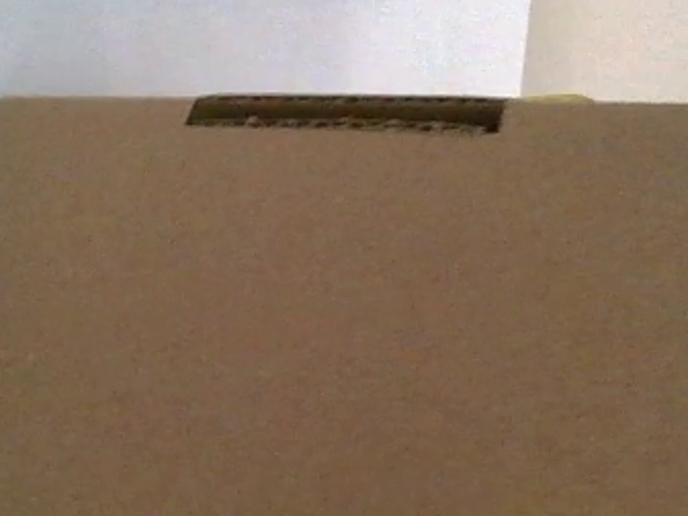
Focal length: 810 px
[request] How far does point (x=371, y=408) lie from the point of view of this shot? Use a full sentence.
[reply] The distance between the lens and point (x=371, y=408) is 121 mm.
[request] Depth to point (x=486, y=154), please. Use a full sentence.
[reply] The camera depth at point (x=486, y=154) is 138 mm.
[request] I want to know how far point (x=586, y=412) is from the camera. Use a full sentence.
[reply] In camera coordinates, point (x=586, y=412) has a depth of 115 mm.
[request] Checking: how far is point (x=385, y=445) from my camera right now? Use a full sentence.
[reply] Point (x=385, y=445) appears at a camera distance of 117 mm.
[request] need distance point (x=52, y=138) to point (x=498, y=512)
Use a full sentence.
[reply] From point (x=52, y=138) to point (x=498, y=512) it is 113 mm.
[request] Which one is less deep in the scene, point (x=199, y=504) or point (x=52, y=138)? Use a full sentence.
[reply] In the comparison between point (x=199, y=504) and point (x=52, y=138), the closer to the camera is point (x=199, y=504).
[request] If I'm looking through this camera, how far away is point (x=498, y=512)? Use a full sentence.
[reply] Point (x=498, y=512) has a depth from the camera of 110 mm.
